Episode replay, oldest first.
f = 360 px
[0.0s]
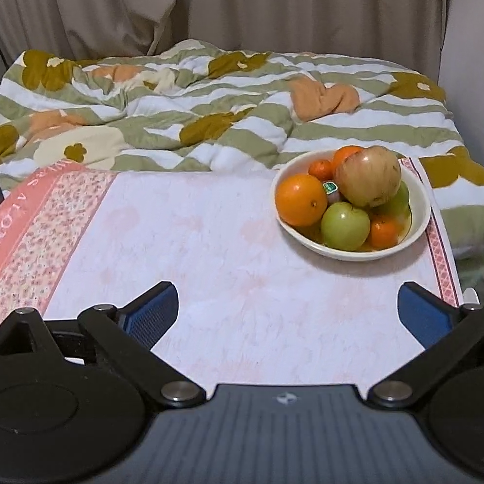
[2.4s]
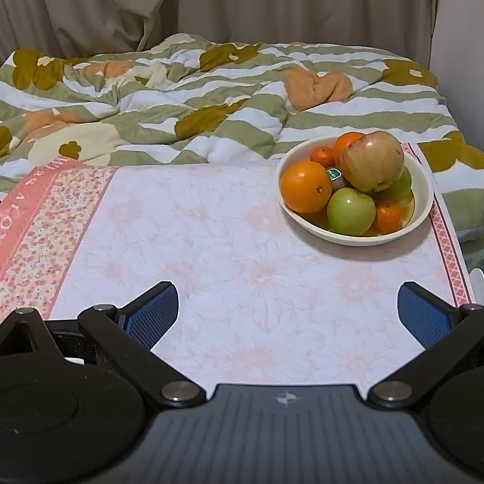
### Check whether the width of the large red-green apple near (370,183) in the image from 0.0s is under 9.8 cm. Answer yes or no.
Yes

